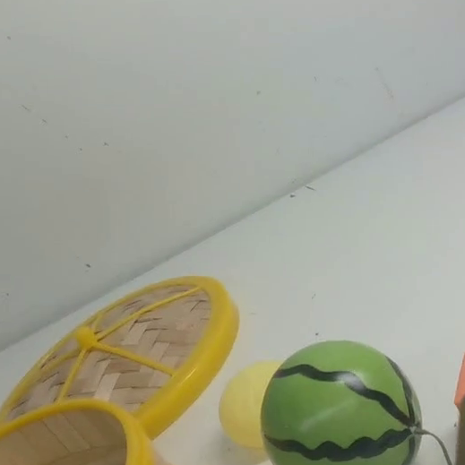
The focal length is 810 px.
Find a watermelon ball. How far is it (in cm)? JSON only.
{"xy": [341, 417], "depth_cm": 35.9}
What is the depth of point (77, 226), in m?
0.79
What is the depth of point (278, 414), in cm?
37.4
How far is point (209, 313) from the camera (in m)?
0.62
